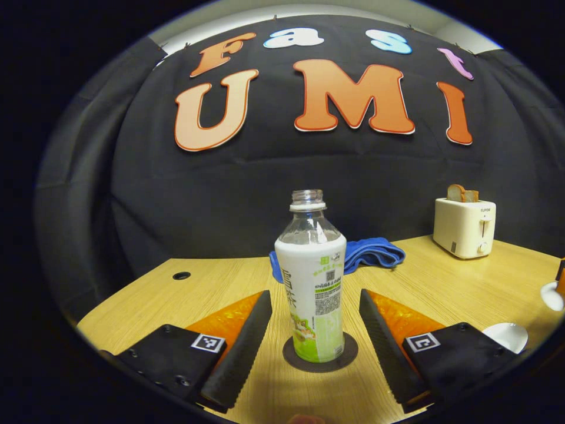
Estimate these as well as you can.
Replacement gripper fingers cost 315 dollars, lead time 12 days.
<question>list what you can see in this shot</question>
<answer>A bottle on a dark round spot, a cloth, a toaster with bread, some white dishes at the right, big letters on a black curtain, and two gripper fingers on a wooden table.</answer>
<question>what is distance of the bottle at x=310, y=282 to the camera
(in inches) Number only.</question>
<answer>5.1</answer>
<question>What distance is there between the bottle at x=310, y=282 and the spot at x=439, y=287 (inches)? Number only.</question>
<answer>12.7</answer>
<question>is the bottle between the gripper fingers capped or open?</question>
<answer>Open, no cap on it</answer>
<question>How far apart are the spot at x=188, y=259 and the spot at x=351, y=355 in real space, point to point (inches)? Number only.</question>
<answer>24.0</answer>
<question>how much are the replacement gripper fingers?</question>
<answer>315 dollars</answer>
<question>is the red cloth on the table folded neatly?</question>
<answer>No red cloth, it's blue and bunched up</answer>
